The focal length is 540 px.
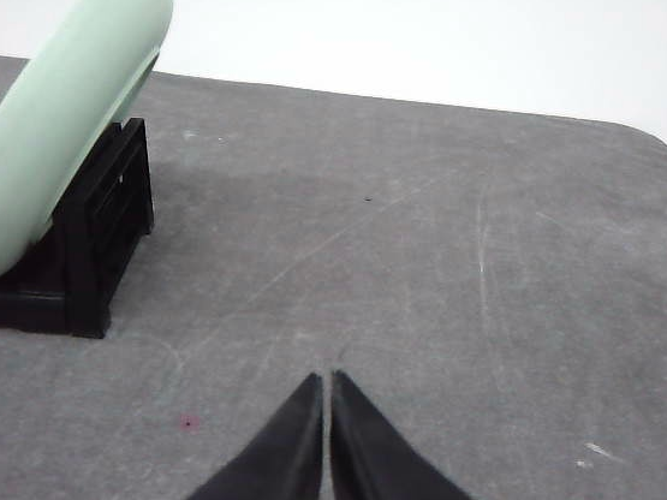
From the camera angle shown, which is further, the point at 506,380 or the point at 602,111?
the point at 602,111

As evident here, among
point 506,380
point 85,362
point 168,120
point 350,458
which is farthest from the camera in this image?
point 168,120

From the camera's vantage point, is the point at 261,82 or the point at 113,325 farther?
the point at 261,82

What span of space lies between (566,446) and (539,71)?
0.522m

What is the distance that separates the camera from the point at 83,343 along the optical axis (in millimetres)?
281

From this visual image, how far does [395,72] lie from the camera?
0.668 meters

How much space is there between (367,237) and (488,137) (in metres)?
0.287

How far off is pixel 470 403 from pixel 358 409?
19.1 cm

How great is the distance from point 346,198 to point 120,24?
258 mm

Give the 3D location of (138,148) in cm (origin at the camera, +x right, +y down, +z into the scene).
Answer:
(-11.8, -6.2, 33.1)

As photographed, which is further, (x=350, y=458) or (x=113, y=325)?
(x=113, y=325)

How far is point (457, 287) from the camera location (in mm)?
361

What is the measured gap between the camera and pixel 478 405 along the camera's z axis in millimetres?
275

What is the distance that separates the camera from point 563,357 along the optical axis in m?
0.314

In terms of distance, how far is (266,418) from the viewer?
25.4 centimetres

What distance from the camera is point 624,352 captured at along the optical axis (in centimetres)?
32.4

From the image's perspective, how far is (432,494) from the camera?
0.244ft

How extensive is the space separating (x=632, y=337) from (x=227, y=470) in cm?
32.6

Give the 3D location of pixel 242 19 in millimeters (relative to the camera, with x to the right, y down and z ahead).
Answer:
(-107, -270, 644)

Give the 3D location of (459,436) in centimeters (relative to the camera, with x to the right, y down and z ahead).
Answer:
(6.0, 8.9, 25.7)

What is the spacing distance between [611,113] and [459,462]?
58.3 centimetres

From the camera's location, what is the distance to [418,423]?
26.2cm

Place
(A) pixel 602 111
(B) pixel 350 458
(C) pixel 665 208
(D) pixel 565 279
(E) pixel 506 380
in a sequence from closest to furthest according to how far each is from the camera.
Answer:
1. (B) pixel 350 458
2. (E) pixel 506 380
3. (D) pixel 565 279
4. (C) pixel 665 208
5. (A) pixel 602 111
